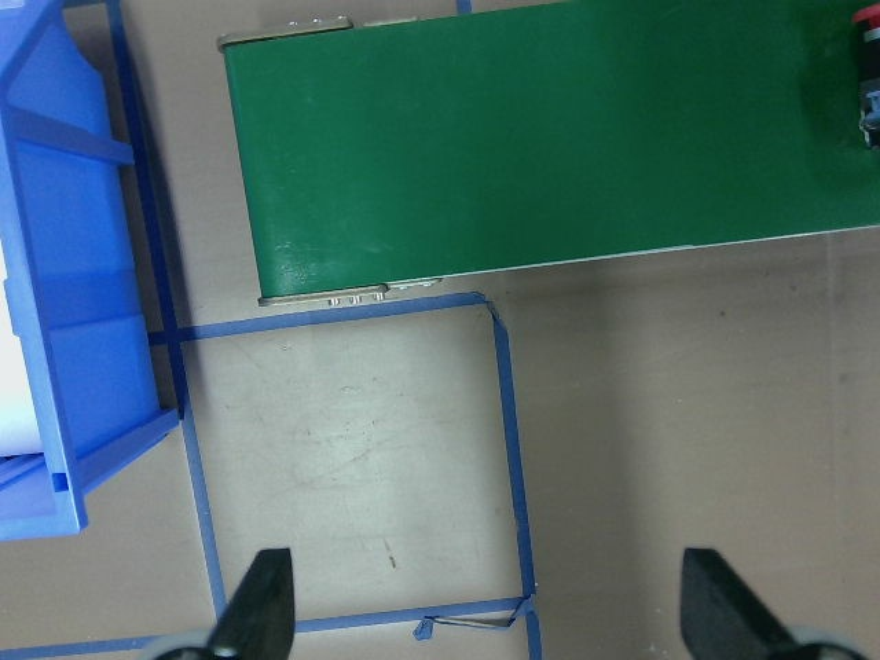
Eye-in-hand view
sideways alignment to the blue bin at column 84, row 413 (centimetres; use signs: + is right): -22.4
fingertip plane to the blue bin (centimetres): 21.1
